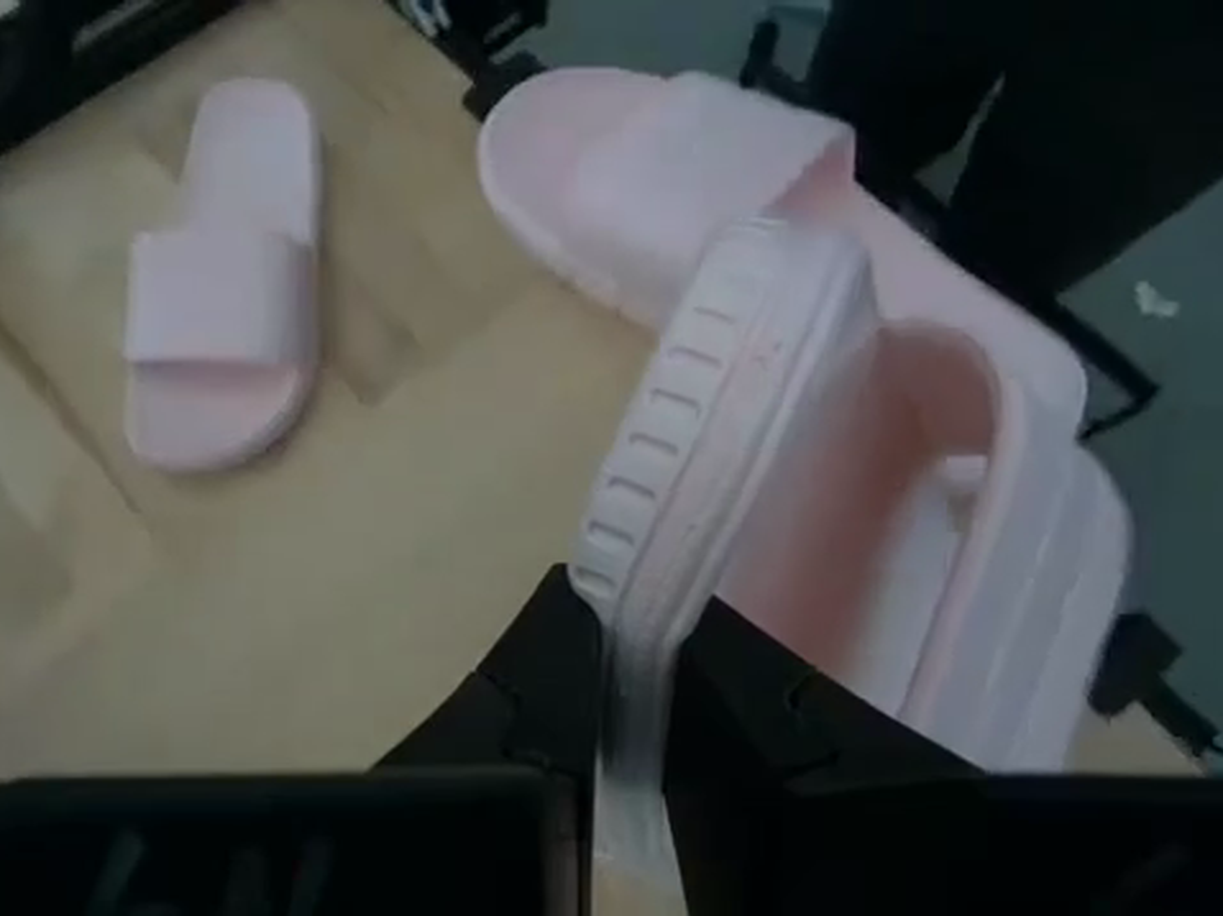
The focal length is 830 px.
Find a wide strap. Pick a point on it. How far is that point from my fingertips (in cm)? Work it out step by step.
Where the fingertips would meet: at (620, 614), depth ≈ 11.0 cm
Wide strap: at (221, 290), depth ≈ 44.4 cm
Forward = object depth - fingertip depth = 44.4 - 11.0 = 33.4 cm
Right of the fingertips ≈ -18.3 cm
Down from the fingertips ≈ -11.5 cm
Straight-line distance = √(forward² + right² + down²) = √(33.4² + (-18.3)² + (-11.5)²) = 39.8 cm
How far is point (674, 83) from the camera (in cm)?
31.6
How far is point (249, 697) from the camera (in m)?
0.429
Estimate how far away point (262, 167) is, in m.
0.503
